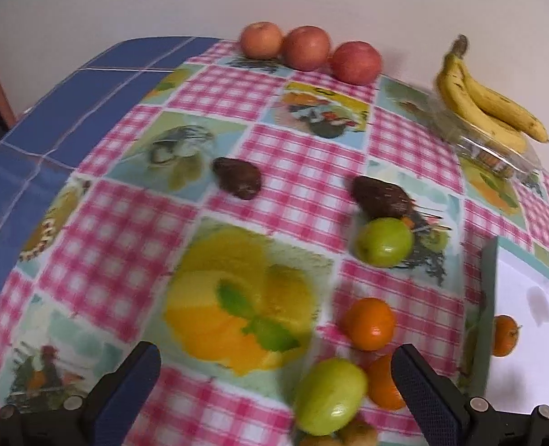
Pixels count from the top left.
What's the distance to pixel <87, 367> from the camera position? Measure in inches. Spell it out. Six inches
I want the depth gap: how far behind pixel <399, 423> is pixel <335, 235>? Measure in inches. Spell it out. Three inches
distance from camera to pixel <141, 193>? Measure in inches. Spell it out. Nine inches
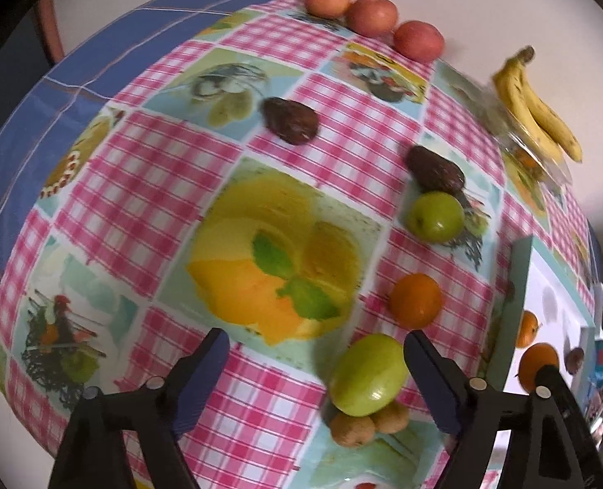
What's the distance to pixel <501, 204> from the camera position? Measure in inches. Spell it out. Eight inches
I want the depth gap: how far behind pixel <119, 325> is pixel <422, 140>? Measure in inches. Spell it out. Three inches
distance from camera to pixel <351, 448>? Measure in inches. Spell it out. Five inches
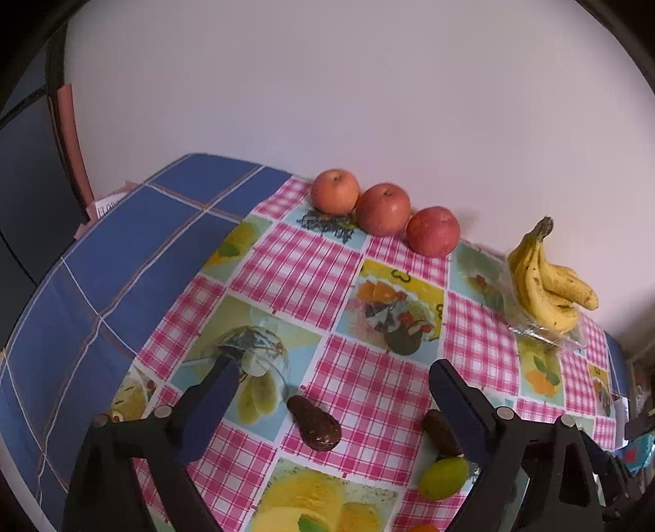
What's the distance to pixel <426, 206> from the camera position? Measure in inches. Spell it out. Fifteen inches
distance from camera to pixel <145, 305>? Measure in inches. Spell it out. Nine inches
